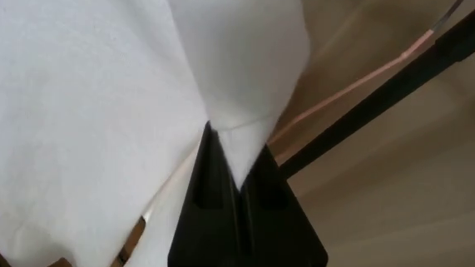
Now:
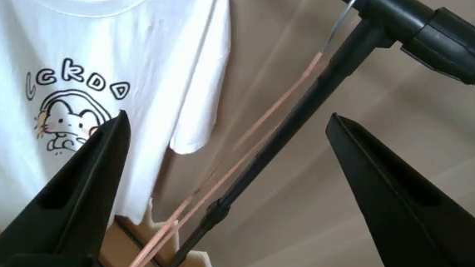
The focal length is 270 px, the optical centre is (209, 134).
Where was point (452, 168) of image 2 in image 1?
out of view
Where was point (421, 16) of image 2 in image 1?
out of view
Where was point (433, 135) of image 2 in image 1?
out of view
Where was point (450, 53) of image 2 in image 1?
out of view
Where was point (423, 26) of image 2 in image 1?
out of view
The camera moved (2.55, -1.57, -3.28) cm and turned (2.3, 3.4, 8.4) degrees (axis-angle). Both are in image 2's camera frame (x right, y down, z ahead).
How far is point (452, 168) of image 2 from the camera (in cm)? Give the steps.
Same point in image 1: out of view, so can't triangulate
Depth ≈ 39.2 cm
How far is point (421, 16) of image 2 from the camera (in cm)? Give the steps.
Same point in image 1: out of view, so can't triangulate
Depth ≈ 18.8 cm
